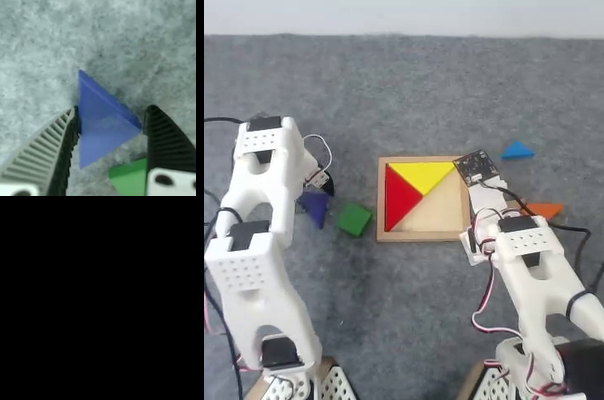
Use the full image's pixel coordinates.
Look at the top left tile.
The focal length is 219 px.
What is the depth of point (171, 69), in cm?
11.9
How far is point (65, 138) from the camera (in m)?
0.10
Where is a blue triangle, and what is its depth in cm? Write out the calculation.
Position in the image: (99, 114)
Opposite edges: (79, 119), (137, 118)
Apparent size = sqrt((137 - 79)^2 + (119 - 118)^2) = 58 px
True size: about 3.4 cm
Distance from the camera = focal length * true size / apparent size = 219 * 3.4 / 58 = 12.8 cm
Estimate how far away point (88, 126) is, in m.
0.12
